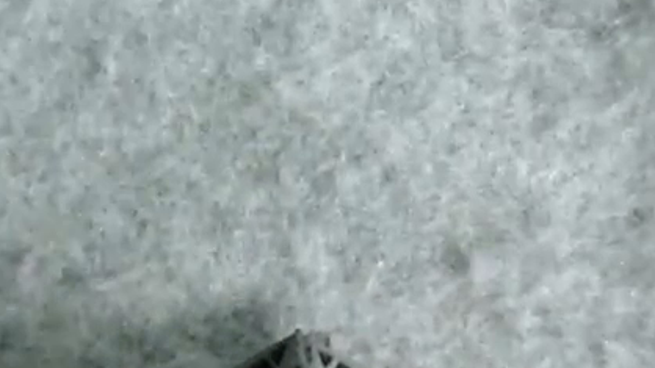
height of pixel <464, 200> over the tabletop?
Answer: 0.0 centimetres
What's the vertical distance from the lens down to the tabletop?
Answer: 14.2 centimetres
